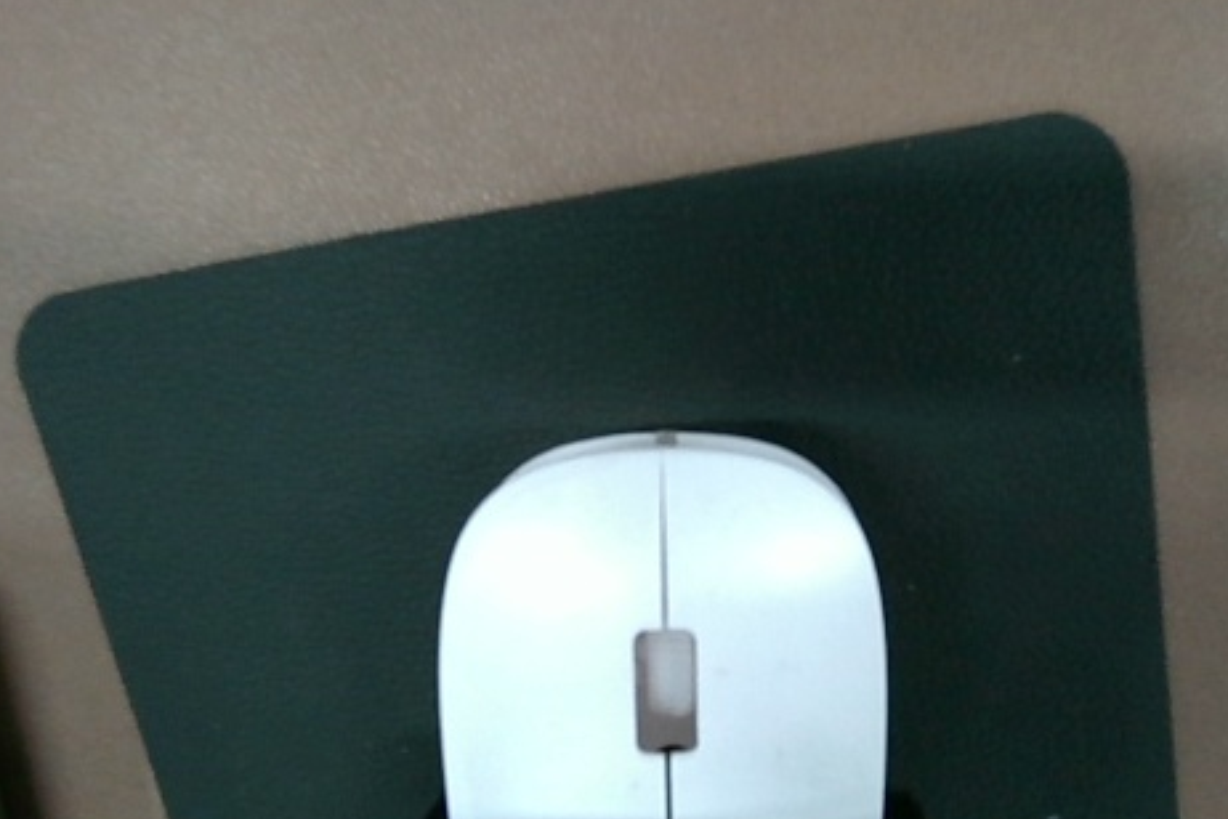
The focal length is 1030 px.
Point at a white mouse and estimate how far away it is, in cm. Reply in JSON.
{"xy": [665, 596], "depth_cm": 13.3}
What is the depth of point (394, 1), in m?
0.138
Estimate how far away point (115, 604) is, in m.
0.158
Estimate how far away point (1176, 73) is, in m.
0.139
